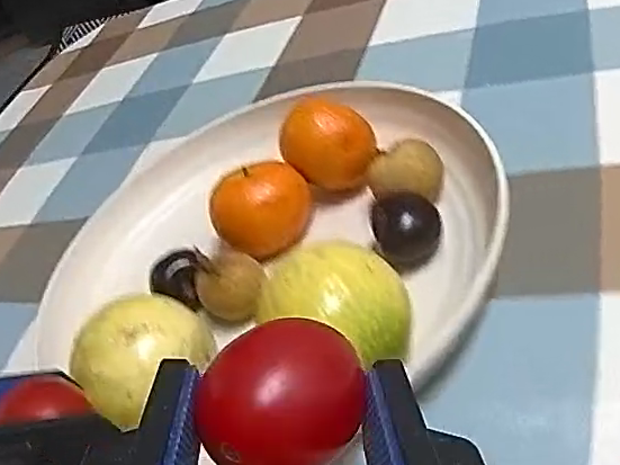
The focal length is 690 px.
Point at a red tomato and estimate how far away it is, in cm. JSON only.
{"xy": [280, 396], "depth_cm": 11.0}
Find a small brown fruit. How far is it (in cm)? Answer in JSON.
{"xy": [412, 162], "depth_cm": 25.5}
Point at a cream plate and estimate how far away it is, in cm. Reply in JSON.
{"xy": [155, 213], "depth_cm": 33.3}
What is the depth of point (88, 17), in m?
2.354
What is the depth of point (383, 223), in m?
0.244
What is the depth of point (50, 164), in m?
0.466
